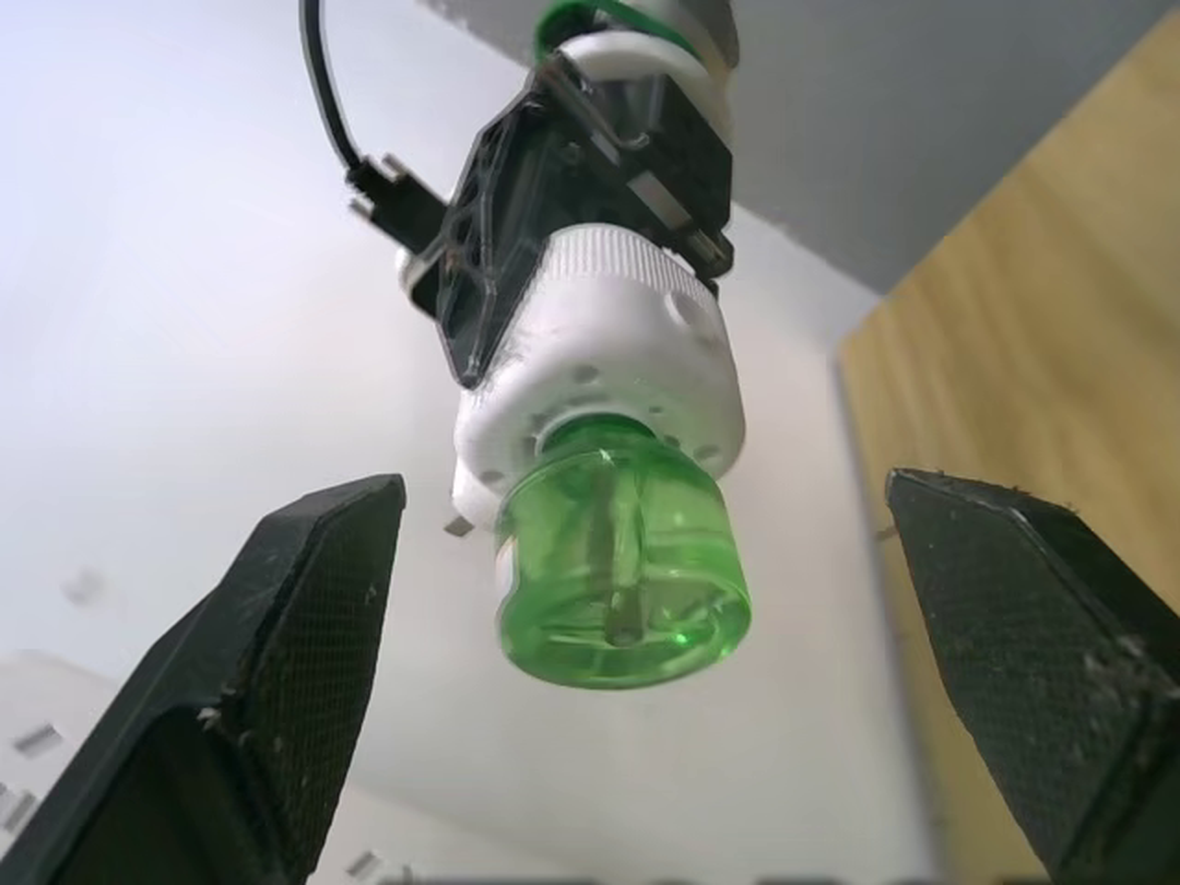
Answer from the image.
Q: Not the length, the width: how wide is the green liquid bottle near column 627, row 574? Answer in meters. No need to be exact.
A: 0.04 m, roughly.
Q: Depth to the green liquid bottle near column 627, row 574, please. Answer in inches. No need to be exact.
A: 4 in.
